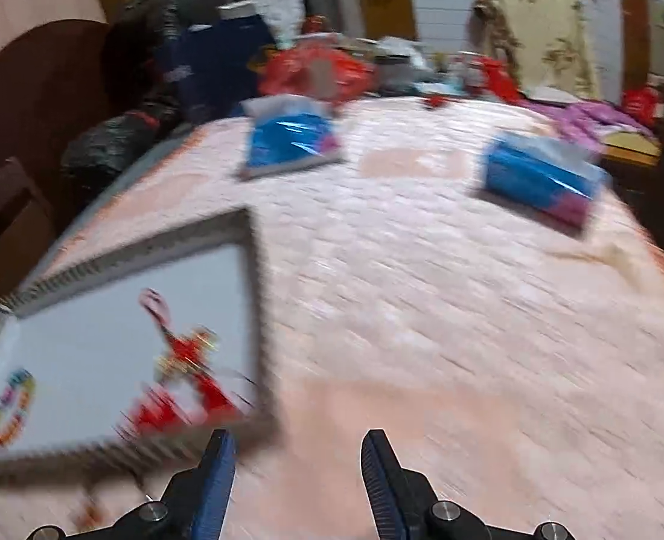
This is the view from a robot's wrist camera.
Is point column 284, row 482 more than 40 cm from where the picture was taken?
No.

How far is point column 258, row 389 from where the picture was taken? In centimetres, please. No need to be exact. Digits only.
22

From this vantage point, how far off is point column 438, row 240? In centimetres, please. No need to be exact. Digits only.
33

